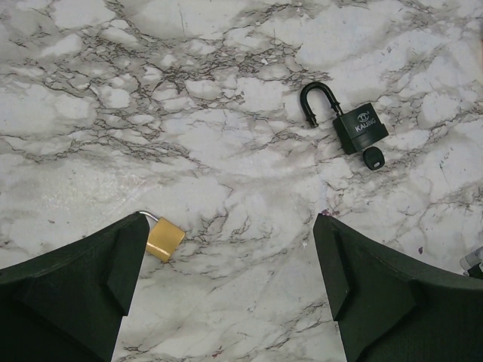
<question>Suppose the picture is rotated 270 degrees clockwise. Is the key located at 371,158 then in the bottom or top half?</question>
<answer>top</answer>
<question>If someone looks at a mirrored copy of this photo, which side, right or left, should they search for the black padlock?</question>
<answer>left</answer>
<question>To bring the black padlock and the gripper together by moving only the black padlock, which way should it go in the camera view: left or right?</question>
<answer>left</answer>
<question>Gust hitting the key located at 371,158 on its outward-facing side: would it move right or left in the photo?</question>
<answer>left</answer>
